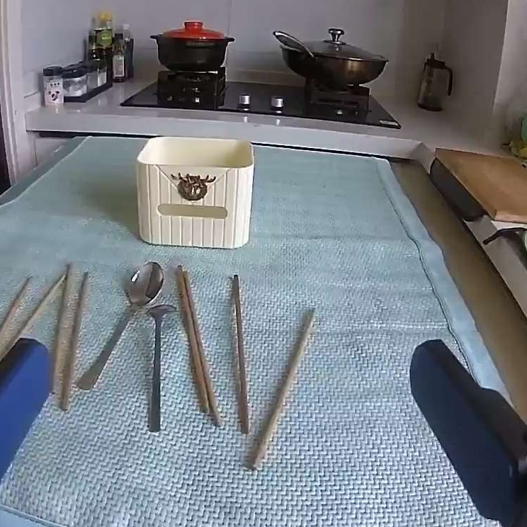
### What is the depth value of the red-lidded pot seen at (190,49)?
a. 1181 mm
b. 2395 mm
a

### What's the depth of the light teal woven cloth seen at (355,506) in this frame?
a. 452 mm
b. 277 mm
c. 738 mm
b

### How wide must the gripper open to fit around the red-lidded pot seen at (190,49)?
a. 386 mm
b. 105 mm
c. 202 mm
c

